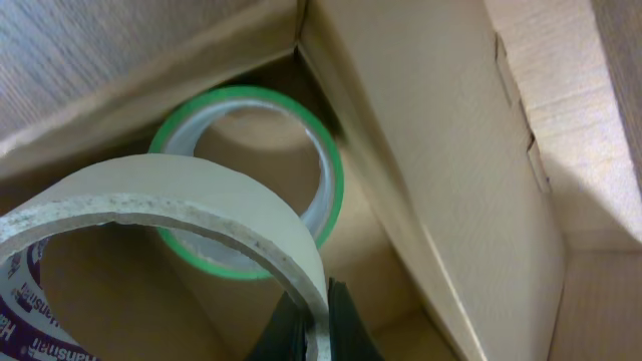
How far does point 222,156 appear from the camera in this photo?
0.196 m

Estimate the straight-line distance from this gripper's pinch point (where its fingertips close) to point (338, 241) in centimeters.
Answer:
12.0

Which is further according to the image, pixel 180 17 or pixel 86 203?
pixel 180 17

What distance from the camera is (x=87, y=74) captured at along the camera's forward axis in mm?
182

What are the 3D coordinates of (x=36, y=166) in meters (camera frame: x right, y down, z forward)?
(-0.111, -0.005, 0.127)

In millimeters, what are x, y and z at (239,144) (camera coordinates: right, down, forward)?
(-48, -21, 197)

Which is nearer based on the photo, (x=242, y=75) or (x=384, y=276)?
(x=242, y=75)

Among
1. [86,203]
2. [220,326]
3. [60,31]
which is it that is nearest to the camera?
[86,203]

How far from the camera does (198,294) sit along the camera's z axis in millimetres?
212

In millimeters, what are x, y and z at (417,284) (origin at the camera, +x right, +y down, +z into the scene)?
(66, 69, 213)

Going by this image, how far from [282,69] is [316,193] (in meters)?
0.076

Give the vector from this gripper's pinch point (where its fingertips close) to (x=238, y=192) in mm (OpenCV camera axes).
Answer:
(-19, -32, -15)

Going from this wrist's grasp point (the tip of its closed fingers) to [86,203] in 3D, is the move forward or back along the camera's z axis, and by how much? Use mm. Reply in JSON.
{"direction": "back", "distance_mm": 30}

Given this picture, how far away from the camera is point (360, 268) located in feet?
0.719

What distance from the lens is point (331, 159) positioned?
0.168 meters

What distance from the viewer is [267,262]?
7.4 centimetres

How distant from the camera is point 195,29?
18.2cm

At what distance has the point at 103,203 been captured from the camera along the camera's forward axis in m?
0.065

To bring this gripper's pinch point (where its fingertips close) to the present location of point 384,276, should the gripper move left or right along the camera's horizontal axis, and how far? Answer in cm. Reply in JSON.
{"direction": "right", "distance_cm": 4.6}

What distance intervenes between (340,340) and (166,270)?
0.557 feet

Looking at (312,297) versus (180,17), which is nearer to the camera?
(312,297)

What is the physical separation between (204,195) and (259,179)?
0.429 feet

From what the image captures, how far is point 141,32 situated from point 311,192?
0.133 meters

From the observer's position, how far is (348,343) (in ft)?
0.199

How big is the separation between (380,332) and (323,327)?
0.551 ft

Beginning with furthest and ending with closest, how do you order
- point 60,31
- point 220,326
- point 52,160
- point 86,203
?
point 220,326
point 60,31
point 52,160
point 86,203

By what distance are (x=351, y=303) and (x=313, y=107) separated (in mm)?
138
